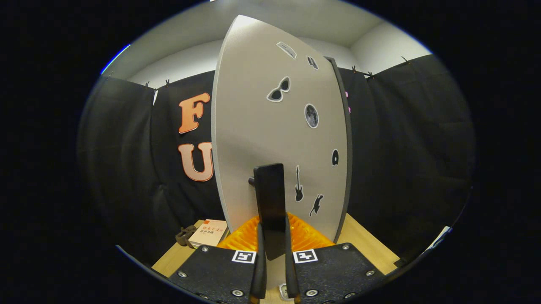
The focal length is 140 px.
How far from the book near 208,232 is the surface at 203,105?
Roughly 83.8 centimeters in a straight line.
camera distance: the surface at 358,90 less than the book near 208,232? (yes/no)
no
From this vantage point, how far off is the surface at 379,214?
Depth: 86.8 centimeters.
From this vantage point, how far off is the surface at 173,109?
It's 71.3 centimeters away.
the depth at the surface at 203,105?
Depth: 72.1 centimeters.
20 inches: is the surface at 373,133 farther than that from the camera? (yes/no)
yes
